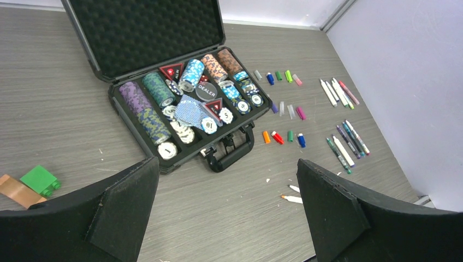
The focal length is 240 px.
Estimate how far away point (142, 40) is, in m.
0.50
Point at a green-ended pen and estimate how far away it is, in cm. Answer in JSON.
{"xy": [330, 143], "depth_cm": 69.5}
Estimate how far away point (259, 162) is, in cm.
58.3
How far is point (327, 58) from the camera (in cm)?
88.0
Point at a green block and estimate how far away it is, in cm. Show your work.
Position in the image: (39, 179)
Opposite edges: (29, 172), (53, 190)
Size in pixels = √((53 - 29)² + (190 - 172)²) = 30 px
Actual size ≈ 4.6 cm
Depth = focal length · actual size / size in pixels = 240 · 4.6 / 30 = 36.8 cm
